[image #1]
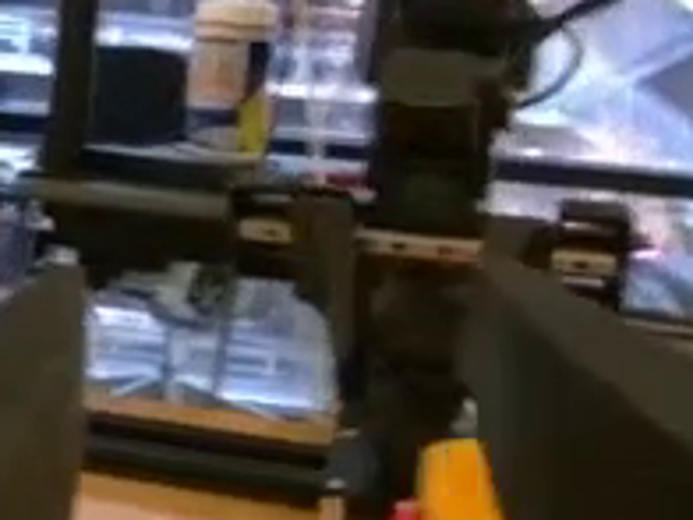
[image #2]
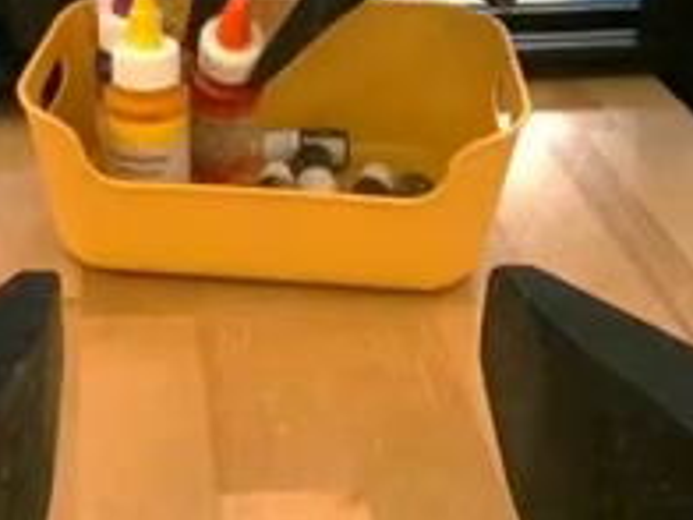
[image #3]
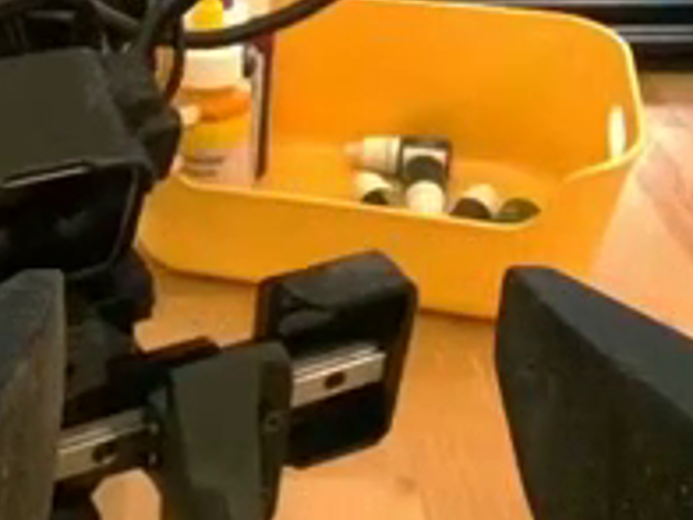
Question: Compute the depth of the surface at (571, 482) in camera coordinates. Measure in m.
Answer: 0.096

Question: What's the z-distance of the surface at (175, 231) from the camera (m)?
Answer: 0.457

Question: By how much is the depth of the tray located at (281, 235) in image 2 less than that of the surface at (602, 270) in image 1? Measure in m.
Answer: 0.078

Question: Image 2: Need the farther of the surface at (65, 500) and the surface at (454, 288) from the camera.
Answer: surface at (454, 288)

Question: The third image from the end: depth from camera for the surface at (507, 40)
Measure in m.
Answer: 0.576

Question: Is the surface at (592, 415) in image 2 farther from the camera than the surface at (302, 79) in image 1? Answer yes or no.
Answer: No.

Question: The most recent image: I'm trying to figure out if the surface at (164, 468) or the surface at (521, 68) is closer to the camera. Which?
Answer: surface at (164, 468)

